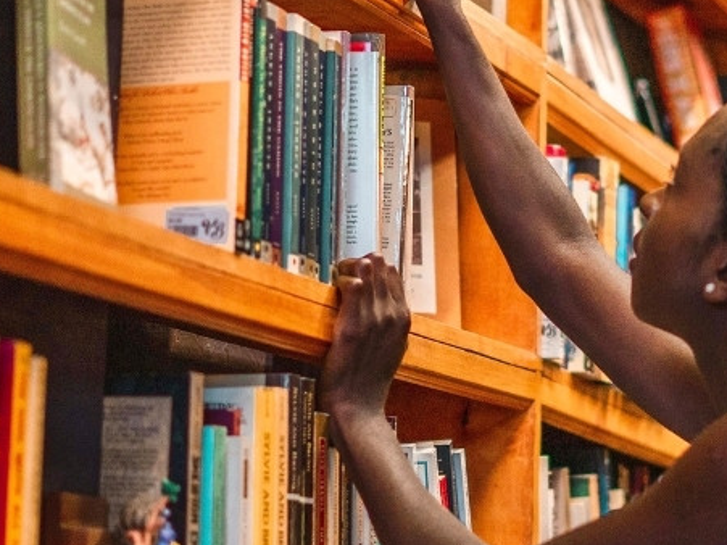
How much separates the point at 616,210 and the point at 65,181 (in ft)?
4.03

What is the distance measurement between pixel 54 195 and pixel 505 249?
74 cm

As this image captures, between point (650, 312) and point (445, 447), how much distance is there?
0.65m

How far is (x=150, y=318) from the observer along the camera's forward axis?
214 centimetres

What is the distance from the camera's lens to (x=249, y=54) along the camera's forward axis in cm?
195

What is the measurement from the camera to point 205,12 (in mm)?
1947

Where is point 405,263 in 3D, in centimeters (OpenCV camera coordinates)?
(5, -1, 231)

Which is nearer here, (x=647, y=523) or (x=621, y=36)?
(x=647, y=523)

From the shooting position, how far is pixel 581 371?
264 cm

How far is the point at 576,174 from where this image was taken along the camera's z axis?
2697mm

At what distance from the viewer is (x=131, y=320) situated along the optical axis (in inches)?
84.3

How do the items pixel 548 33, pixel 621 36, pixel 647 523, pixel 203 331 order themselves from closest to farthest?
1. pixel 647 523
2. pixel 203 331
3. pixel 548 33
4. pixel 621 36

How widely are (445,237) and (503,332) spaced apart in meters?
0.14

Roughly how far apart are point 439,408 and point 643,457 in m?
0.55

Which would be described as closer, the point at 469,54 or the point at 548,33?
the point at 469,54

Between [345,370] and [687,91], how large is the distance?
1.38 meters

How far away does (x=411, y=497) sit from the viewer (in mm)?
1771

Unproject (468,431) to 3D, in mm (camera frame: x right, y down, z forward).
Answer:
(131, 199, 2506)

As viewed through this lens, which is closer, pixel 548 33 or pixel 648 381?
pixel 648 381

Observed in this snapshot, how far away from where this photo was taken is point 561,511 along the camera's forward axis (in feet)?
8.71

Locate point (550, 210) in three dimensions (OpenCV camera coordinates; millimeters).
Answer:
(211, -70, 2250)

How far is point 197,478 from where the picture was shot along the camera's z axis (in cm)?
187

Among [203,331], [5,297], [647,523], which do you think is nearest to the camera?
[647,523]
